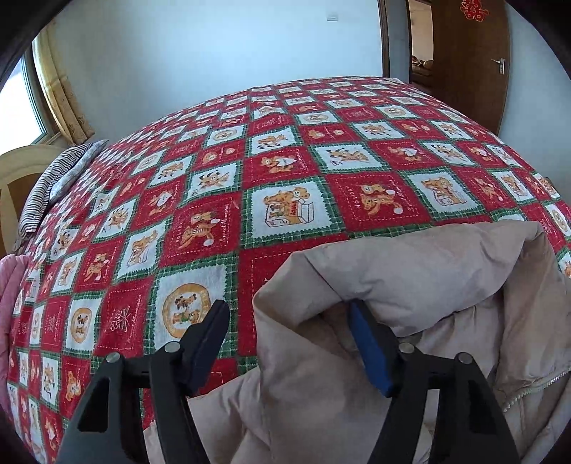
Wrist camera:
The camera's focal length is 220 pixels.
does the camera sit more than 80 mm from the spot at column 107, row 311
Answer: Yes.
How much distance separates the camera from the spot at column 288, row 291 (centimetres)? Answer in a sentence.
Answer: The camera sees the spot at column 288, row 291 at a depth of 9.5 cm.
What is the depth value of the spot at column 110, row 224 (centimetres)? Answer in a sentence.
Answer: The estimated depth of the spot at column 110, row 224 from the camera is 28.7 cm.
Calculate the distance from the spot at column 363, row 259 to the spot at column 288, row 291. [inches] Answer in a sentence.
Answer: Measured in 3D, the distance from the spot at column 363, row 259 to the spot at column 288, row 291 is 1.5 in.
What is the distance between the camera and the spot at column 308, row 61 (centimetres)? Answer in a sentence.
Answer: The distance between the lens and the spot at column 308, row 61 is 129.6 cm.
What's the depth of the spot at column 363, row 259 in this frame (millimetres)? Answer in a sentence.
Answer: The distance from the camera to the spot at column 363, row 259 is 97 mm.
